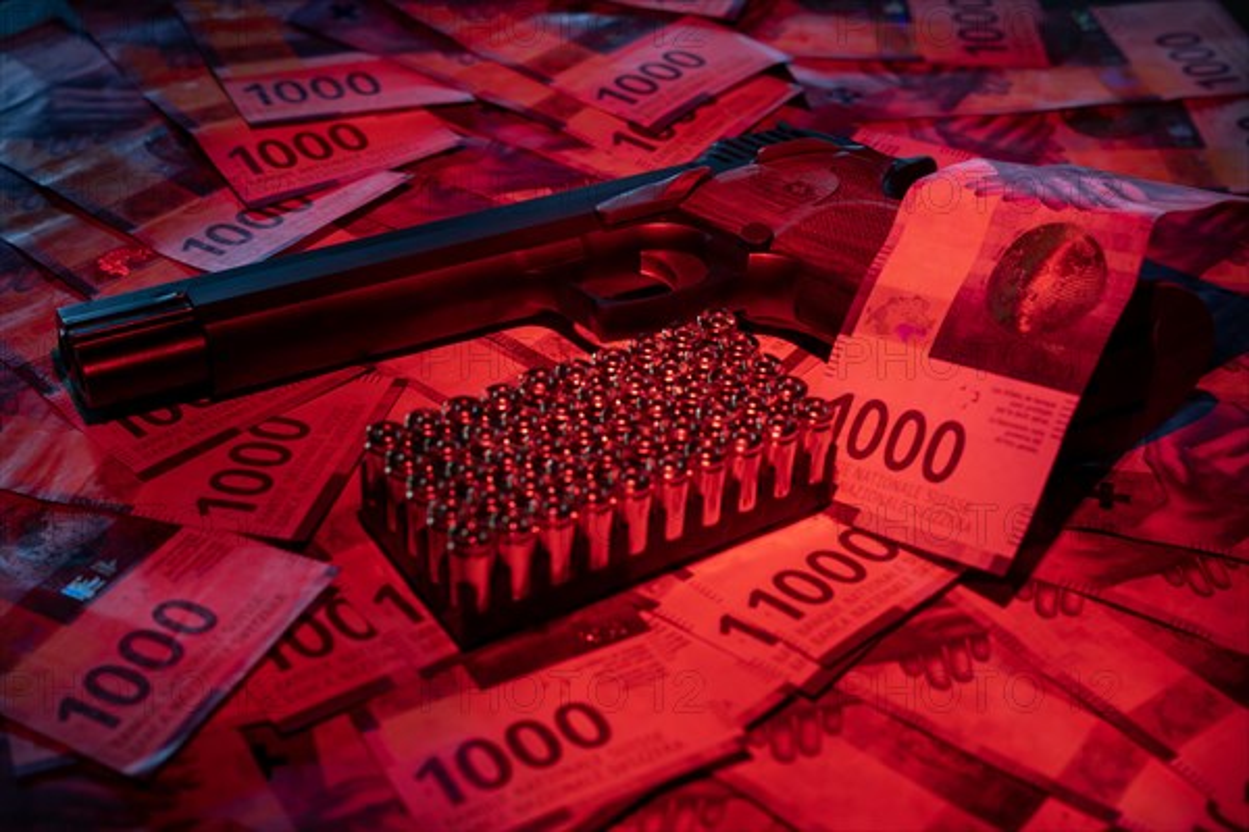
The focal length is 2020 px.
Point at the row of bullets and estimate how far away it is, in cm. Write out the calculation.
Position in the image: (592, 460)
Edge pixels: (371, 523), (825, 402)
Size in the image = √((825 - 371)² + (523 - 402)²) = 470 px
True size ≈ 9.0 cm
Distance from the camera = focal length × true size / size in the image = 2020 × 9.0 / 470 = 38.7 cm
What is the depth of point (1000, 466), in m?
0.405
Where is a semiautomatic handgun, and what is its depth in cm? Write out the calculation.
Position in the image: (519, 271)
Edge pixels: (63, 358), (931, 171)
Size in the image = √((931 - 63)² + (358 - 171)²) = 888 px
True size ≈ 19.7 cm
Distance from the camera = focal length × true size / size in the image = 2020 × 19.7 / 888 = 44.8 cm
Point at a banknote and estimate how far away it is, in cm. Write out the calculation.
Position in the image: (983, 348)
Edge pixels: (887, 535), (1071, 169)
Size in the image = √((1071 - 887)² + (535 - 169)²) = 410 px
True size ≈ 8.4 cm
Distance from the camera = focal length × true size / size in the image = 2020 × 8.4 / 410 = 41.4 cm
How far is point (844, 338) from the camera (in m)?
0.433
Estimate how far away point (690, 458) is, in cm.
38.6
